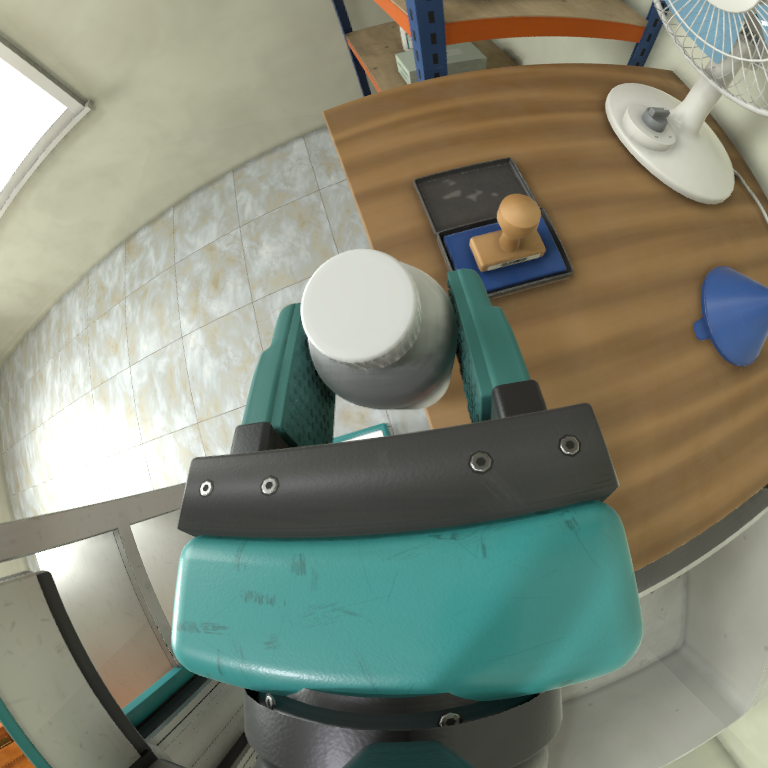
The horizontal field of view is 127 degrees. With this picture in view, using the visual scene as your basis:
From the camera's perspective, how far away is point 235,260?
4.476ft

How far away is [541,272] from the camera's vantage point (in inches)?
10.79

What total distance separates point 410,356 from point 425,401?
50 millimetres

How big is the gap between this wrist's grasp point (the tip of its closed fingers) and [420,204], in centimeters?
24.2

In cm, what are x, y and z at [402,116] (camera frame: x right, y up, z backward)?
(2.2, 31.5, -32.4)

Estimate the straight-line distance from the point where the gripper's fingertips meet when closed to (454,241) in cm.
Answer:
20.1

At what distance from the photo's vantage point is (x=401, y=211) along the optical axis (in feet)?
1.030

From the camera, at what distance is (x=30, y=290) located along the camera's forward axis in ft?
4.516

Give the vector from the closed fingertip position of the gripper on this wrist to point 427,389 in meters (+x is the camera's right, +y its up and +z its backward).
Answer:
(0.013, -0.024, 0.023)

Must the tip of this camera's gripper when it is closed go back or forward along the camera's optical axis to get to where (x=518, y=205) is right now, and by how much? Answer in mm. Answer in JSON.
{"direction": "forward", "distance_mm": 75}

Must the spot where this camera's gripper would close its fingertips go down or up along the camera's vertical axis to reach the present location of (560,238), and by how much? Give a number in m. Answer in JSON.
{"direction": "up", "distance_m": 0.118}

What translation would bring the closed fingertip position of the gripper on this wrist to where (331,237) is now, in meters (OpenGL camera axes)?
(-0.210, 0.562, -1.164)

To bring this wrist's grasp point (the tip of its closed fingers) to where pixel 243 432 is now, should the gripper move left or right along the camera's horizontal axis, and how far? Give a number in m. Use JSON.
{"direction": "left", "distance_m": 0.038}

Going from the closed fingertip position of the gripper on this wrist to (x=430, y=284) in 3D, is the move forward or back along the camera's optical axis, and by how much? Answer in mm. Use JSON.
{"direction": "back", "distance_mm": 30}

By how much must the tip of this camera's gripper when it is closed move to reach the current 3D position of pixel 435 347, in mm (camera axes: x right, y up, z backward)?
(14, -12, 33)

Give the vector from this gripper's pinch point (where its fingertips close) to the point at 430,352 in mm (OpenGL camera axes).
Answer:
(12, -14, 33)

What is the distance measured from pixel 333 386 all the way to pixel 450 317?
4.2 centimetres

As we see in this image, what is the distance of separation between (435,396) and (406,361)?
6.6 centimetres

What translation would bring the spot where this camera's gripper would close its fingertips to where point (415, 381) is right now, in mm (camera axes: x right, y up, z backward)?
(8, -22, 31)

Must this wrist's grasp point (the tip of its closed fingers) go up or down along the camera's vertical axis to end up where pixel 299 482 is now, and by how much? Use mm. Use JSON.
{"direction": "down", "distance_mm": 43}
